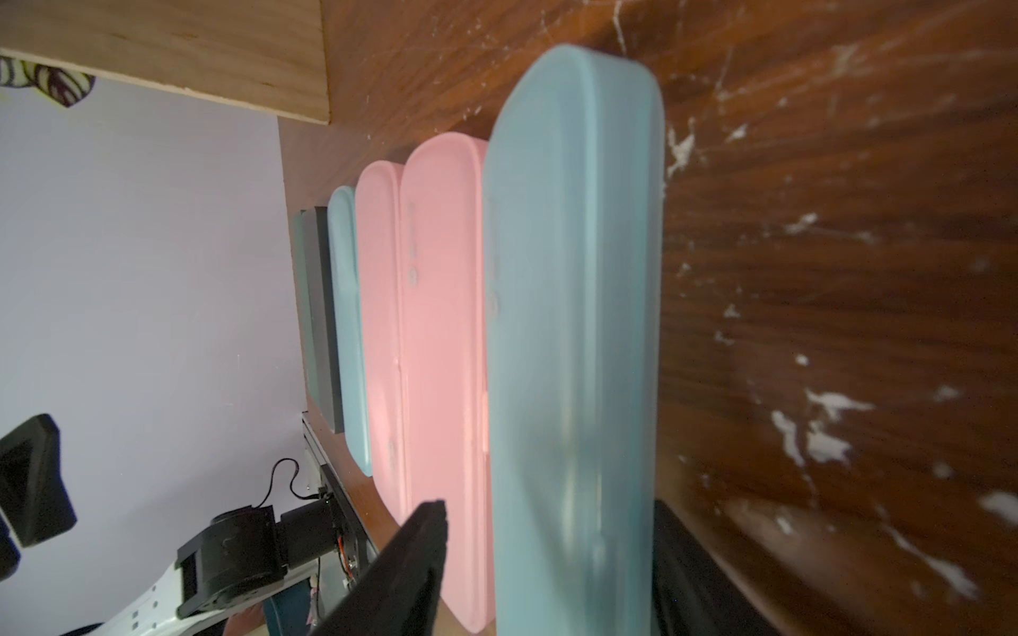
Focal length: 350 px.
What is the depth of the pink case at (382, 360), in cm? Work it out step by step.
Physical size ≈ 21.4 cm
Edge pixels: (378, 161), (385, 505)
Apparent size = √((385 − 378)² + (505 − 161)²) = 344 px
Depth = focal length × physical size / apparent size = 350 × 21.4 / 344 = 21.8 cm
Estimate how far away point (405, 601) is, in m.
0.072
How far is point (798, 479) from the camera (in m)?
0.078
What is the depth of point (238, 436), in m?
0.658
